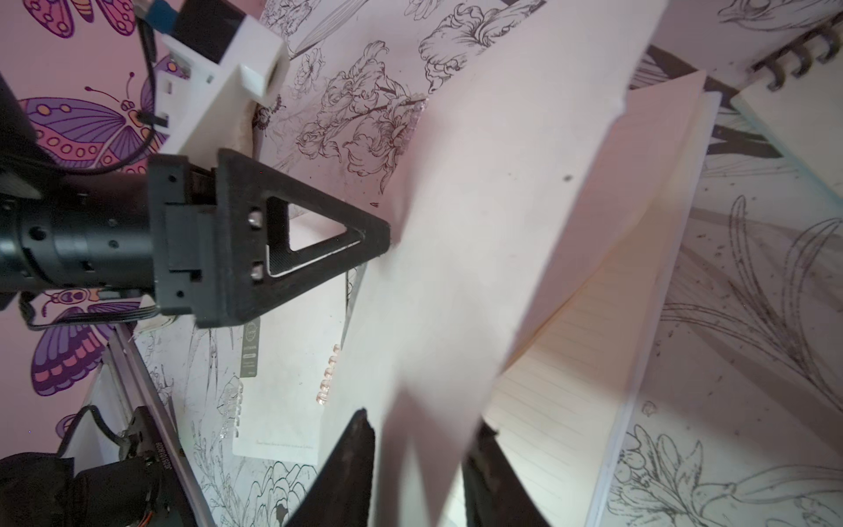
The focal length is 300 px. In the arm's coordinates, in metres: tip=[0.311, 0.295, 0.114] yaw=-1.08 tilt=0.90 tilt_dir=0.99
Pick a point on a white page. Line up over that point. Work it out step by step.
White page: pixel (300, 332)
Where the gripper would land: (415, 427)
Offset right in the picture ≈ -0.190 m
Offset up in the picture ≈ 0.041 m
Picture right, in the arm's axes = (cos(yaw), sin(yaw)) = (cos(-1.08), sin(-1.08)) = (0.471, -0.882)
Picture up, in the arm's axes = (-sin(yaw), cos(yaw)) = (0.882, 0.471)
Move = offset right × picture right + offset up × picture up = -0.190 × (0.471, -0.882) + 0.041 × (0.882, 0.471) = (-0.053, 0.187) m
Target = tip + move = (0.311, 0.295) + (-0.053, 0.187) = (0.258, 0.482) m
Length of the move = √((-0.053)² + 0.187²) = 0.194 m
Lined up to begin with (within 0.02 m)? 0.194 ≥ 0.02, so no
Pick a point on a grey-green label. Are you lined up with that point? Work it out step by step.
Grey-green label: pixel (247, 346)
Where the gripper would land: (415, 427)
Offset right in the picture ≈ -0.273 m
Offset up in the picture ≈ 0.029 m
Picture right, in the arm's axes = (cos(yaw), sin(yaw)) = (cos(-1.08), sin(-1.08)) = (0.471, -0.882)
Picture up, in the arm's axes = (-sin(yaw), cos(yaw)) = (0.882, 0.471)
Move = offset right × picture right + offset up × picture up = -0.273 × (0.471, -0.882) + 0.029 × (0.882, 0.471) = (-0.103, 0.254) m
Target = tip + move = (0.311, 0.295) + (-0.103, 0.254) = (0.208, 0.549) m
Length of the move = √((-0.103)² + 0.254²) = 0.274 m
Lined up (within 0.02 m)? 0.274 ≥ 0.02, so no
